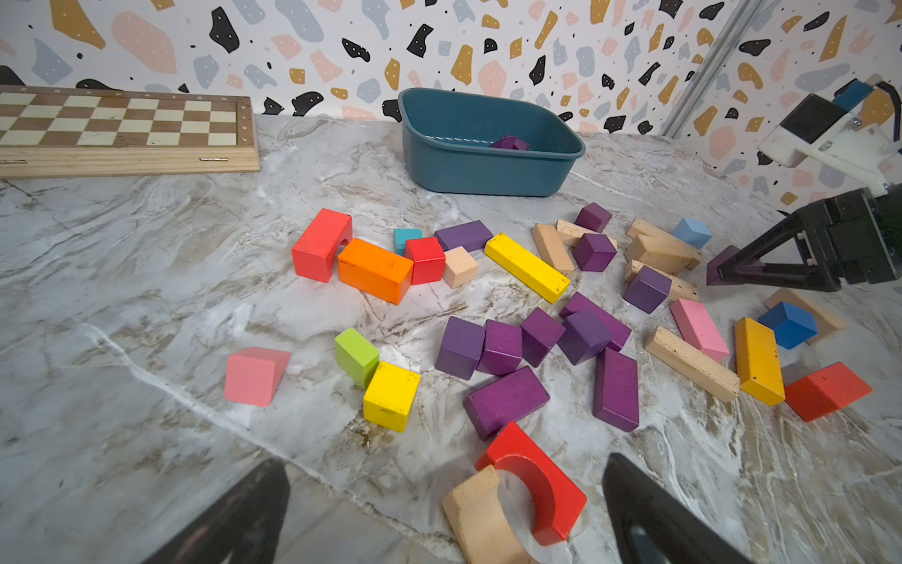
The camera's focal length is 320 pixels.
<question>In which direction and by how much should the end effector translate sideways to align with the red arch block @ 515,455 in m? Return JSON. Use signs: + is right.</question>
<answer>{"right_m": 0.041}</answer>
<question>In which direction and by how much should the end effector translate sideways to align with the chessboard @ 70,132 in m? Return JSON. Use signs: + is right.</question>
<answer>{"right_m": -0.341}</answer>
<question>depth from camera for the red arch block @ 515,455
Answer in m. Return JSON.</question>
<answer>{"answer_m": 0.187}</answer>
